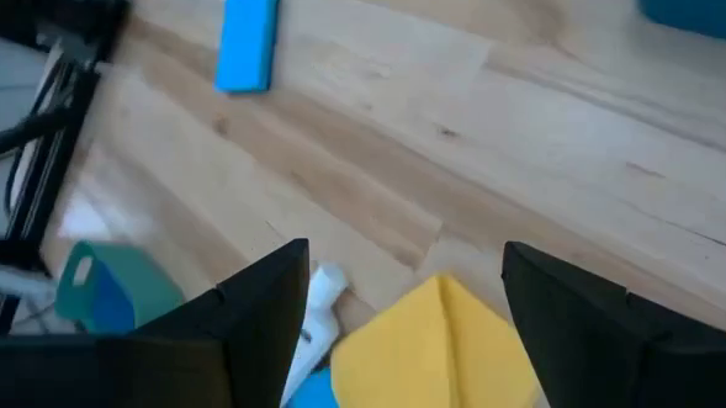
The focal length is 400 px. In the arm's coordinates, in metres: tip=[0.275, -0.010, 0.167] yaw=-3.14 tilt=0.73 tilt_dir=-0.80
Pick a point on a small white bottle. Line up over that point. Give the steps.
Small white bottle: pixel (327, 282)
Where the gripper would land: (531, 251)
Offset right in the picture ≈ -0.147 m
Offset up in the picture ≈ -0.025 m
Picture right, in the arm's axes = (cos(yaw), sin(yaw)) = (cos(-3.14), sin(-3.14)) = (-1.000, -0.002)
Picture up, in the arm's axes = (-sin(yaw), cos(yaw)) = (0.002, -1.000)
Move = offset right · picture right + offset up · picture up = -0.147 · (-1.000, -0.002) + (-0.025) · (0.002, -1.000) = (0.147, 0.025) m
Goal = tip + move = (0.275, -0.010) + (0.147, 0.025) = (0.422, 0.015) m
Distance to move = √(0.147² + 0.025²) = 0.149 m
Already lined up (within 0.02 m)? 0.149 ≥ 0.02, so no
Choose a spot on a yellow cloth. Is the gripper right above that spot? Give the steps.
Yellow cloth: pixel (436, 356)
Where the gripper would land: (531, 251)
Offset right in the picture ≈ -0.062 m
Offset up in the picture ≈ -0.071 m
Picture right, in the arm's axes = (cos(yaw), sin(yaw)) = (cos(-3.14), sin(-3.14)) = (-1.000, -0.002)
Picture up, in the arm's axes = (-sin(yaw), cos(yaw)) = (0.002, -1.000)
Move = offset right · picture right + offset up · picture up = -0.062 · (-1.000, -0.002) + (-0.071) · (0.002, -1.000) = (0.062, 0.071) m
Goal = tip + move = (0.275, -0.010) + (0.062, 0.071) = (0.337, 0.061) m
Distance to move = √(0.062² + 0.071²) = 0.094 m
Lined up (within 0.02 m)? 0.094 ≥ 0.02, so no
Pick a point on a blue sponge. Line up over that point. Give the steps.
Blue sponge: pixel (253, 1)
Where the gripper would land: (531, 251)
Offset right in the picture ≈ -0.244 m
Offset up in the picture ≈ 0.243 m
Picture right, in the arm's axes = (cos(yaw), sin(yaw)) = (cos(-3.14), sin(-3.14)) = (-1.000, -0.002)
Picture up, in the arm's axes = (-sin(yaw), cos(yaw)) = (0.002, -1.000)
Move = offset right · picture right + offset up · picture up = -0.244 · (-1.000, -0.002) + 0.243 · (0.002, -1.000) = (0.244, -0.243) m
Goal = tip + move = (0.275, -0.010) + (0.244, -0.243) = (0.519, -0.253) m
Distance to move = √(0.244² + (-0.243)²) = 0.344 m
Already lined up (within 0.02 m)? 0.344 ≥ 0.02, so no
